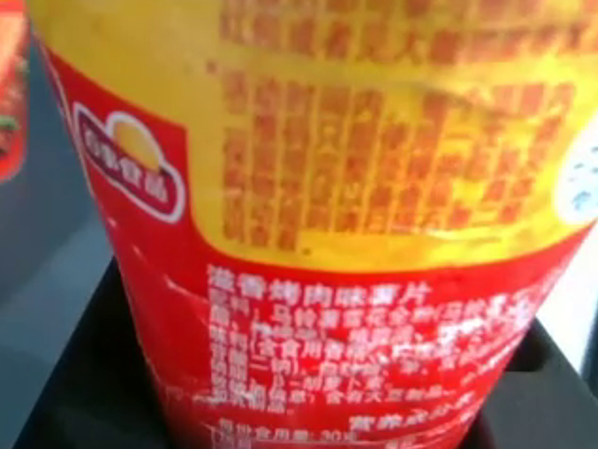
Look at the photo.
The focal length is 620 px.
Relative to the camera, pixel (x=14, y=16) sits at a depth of 27 cm.
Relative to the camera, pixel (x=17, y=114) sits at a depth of 30 cm.
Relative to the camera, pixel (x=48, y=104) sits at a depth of 37 cm.
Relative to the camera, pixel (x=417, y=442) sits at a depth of 7 cm.
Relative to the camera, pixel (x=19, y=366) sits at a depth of 26 cm.
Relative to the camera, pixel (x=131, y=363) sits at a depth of 8 cm.
